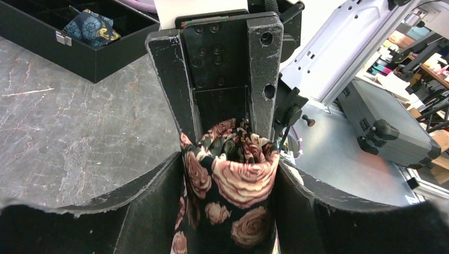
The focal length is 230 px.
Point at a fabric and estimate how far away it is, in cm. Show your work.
Location: (225, 221)
Edges: (184, 185), (271, 188)
Apparent size = √((271 - 184)² + (188 - 185)²) = 87 px
Physical size ≈ 4.4 cm
Distance = focal length · physical size / apparent size = 230 · 4.4 / 87 = 11.6 cm
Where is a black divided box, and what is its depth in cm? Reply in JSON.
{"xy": [35, 19], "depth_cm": 40.8}
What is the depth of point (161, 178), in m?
0.098
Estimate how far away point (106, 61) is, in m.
0.458
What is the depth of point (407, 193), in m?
0.604
